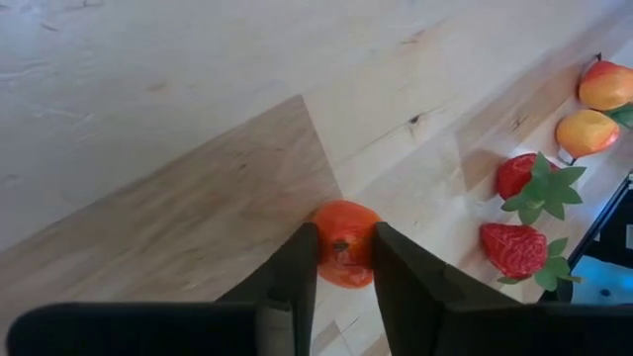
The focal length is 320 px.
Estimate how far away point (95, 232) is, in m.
0.083
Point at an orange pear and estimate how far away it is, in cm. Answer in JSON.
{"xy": [587, 132], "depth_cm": 20.6}
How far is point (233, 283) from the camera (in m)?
0.107
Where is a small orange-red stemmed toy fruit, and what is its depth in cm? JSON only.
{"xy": [346, 222], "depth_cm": 10.2}
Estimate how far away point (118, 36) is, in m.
0.079
